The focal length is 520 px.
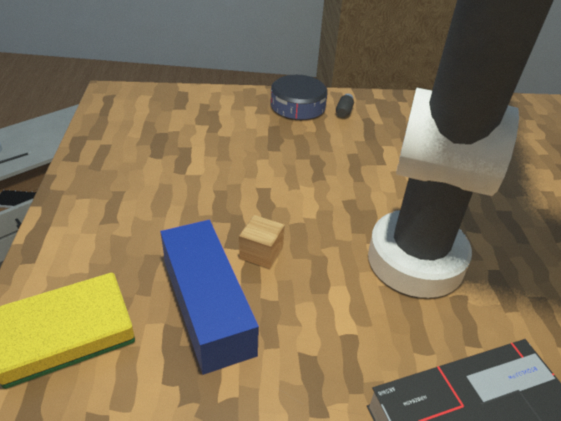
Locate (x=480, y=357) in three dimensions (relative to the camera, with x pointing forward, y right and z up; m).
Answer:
(0.435, 0.171, -0.125)

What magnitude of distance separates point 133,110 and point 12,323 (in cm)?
39.6

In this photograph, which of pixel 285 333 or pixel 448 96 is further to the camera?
pixel 285 333

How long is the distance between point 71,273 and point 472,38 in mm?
422

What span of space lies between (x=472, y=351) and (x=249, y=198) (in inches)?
11.84

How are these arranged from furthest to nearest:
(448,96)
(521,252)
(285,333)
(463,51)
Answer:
(521,252) → (285,333) → (448,96) → (463,51)

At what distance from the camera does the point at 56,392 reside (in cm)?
42.8

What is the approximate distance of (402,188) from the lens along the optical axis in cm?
65.4

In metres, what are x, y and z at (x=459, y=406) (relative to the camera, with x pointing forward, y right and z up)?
(0.401, 0.140, -0.153)

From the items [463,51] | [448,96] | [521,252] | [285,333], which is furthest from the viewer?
[521,252]

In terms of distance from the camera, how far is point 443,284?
1.657ft

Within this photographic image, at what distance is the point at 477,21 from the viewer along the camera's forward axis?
1.109 feet

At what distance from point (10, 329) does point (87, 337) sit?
0.065m

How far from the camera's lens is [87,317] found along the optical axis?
1.492ft

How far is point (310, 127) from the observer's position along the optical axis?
2.466 ft

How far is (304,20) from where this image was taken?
107.12 inches

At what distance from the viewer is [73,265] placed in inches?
20.93

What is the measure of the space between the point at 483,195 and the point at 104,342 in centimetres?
47.6

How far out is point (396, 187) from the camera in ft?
2.148

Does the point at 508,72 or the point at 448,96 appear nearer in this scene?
the point at 508,72

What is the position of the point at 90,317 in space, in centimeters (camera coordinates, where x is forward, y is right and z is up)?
(45.4, -16.5, -9.3)

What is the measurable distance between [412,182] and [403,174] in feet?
0.071
